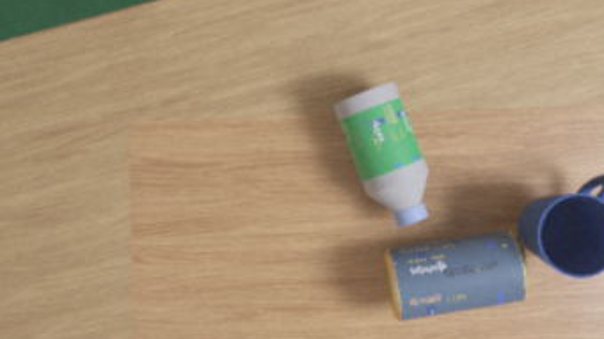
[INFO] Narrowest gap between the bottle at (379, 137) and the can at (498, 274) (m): 0.019
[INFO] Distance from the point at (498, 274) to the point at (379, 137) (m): 0.159
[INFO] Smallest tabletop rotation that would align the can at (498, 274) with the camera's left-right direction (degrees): 9
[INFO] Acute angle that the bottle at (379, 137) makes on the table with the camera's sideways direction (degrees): 69
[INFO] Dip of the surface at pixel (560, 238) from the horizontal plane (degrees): 0
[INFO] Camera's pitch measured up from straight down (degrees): 1
